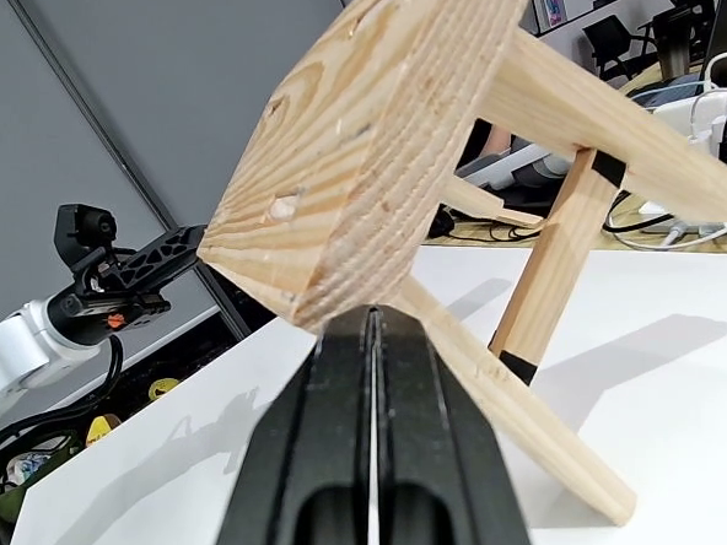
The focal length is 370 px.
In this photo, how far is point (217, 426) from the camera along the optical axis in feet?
1.484

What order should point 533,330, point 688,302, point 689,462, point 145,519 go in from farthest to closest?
point 145,519, point 688,302, point 689,462, point 533,330

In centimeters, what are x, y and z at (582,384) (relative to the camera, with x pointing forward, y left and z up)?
(27.6, -16.7, -8.6)

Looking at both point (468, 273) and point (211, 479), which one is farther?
point (468, 273)

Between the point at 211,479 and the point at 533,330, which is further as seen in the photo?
the point at 211,479

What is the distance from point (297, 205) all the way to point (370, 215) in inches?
1.43

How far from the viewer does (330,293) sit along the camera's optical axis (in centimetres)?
10.3

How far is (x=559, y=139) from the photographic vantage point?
0.562ft

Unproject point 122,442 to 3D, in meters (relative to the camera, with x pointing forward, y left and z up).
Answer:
(0.524, 0.341, -0.241)

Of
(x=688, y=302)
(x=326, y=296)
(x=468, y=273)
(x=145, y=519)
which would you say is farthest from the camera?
(x=468, y=273)

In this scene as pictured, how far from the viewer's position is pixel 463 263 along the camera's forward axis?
1.770ft

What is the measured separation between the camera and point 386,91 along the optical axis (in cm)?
11.5

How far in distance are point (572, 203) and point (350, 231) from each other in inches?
4.68

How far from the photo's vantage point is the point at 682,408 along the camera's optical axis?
0.749 feet

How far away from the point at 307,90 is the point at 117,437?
59.1 centimetres

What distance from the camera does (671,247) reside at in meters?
0.369

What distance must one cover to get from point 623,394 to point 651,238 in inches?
9.21

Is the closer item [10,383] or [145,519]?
[10,383]

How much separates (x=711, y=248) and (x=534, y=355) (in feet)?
1.046

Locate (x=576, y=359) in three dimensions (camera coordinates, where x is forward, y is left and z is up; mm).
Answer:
(300, -176, -72)

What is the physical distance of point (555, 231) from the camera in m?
0.169

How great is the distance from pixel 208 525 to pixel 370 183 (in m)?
0.354

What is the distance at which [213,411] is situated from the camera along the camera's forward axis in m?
0.488
